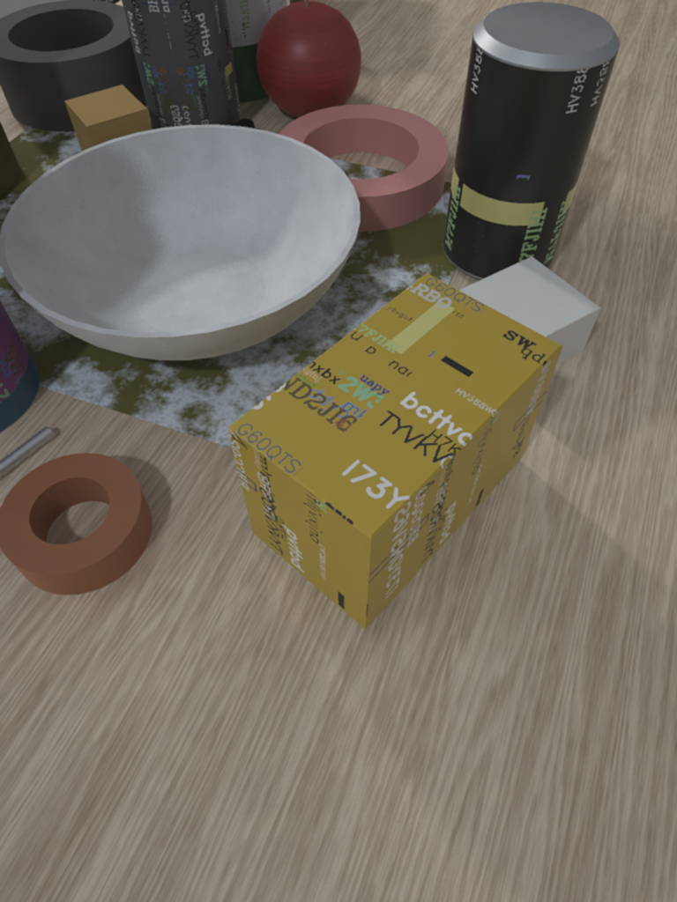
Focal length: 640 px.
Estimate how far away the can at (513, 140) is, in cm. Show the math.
True size ≈ 6.3 cm
Edge pixels: (458, 132), (587, 151)
Size in the image = sqrt((587 - 458)^2 + (151 - 132)^2) = 130 px
Distance from the camera = focal length * true size / size in the image = 640 * 6.3 / 130 = 31.0 cm
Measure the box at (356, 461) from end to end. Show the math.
True size ≈ 13.1 cm
Edge pixels: (275, 551), (495, 310)
Size in the image = sqrt((495 - 275)^2 + (551 - 310)^2) = 326 px
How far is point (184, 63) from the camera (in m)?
0.420
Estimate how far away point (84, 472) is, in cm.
27.4
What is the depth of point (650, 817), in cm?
21.3
